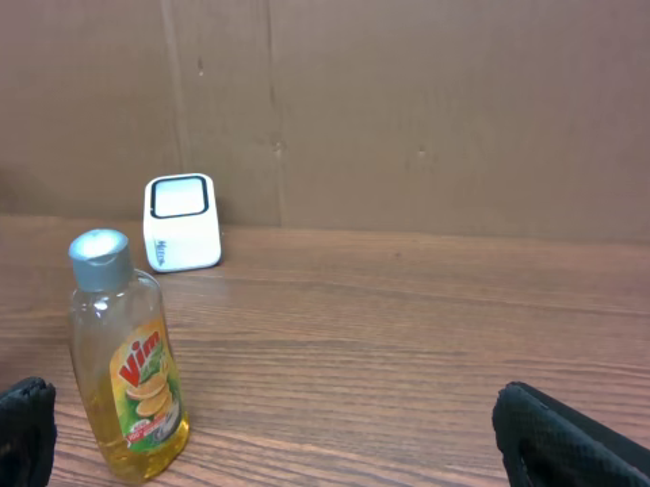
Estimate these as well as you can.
Prompt: From this vantage point, how far off is the point at column 214, row 54, in inches? Reply in plain English.
Response: The camera's distance to the point at column 214, row 54 comes out to 22.3 inches.

Prompt: I want to know how far the point at column 99, row 56 is from the point at column 19, row 175. Report lengths in inches. Reply in plain English.
Response: The point at column 99, row 56 and the point at column 19, row 175 sit about 10.8 inches from each other.

Prompt: camera to the point at column 241, row 263 distance pls
Report lengths in inches. Reply in plain English.
Response: From the viewpoint of this photo, the point at column 241, row 263 is 21.7 inches away.

